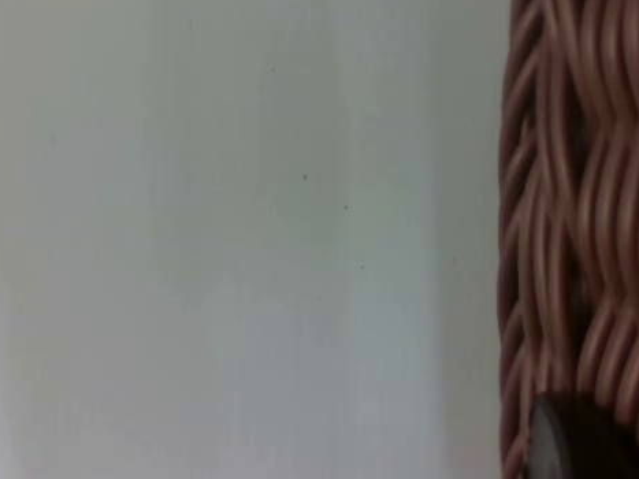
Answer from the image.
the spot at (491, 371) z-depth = 27 cm
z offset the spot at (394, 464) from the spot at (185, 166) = 4 cm
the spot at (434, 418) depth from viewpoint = 26 cm
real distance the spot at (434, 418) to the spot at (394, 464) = 2 cm
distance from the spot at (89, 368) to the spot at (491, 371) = 13 cm
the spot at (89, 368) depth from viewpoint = 21 cm
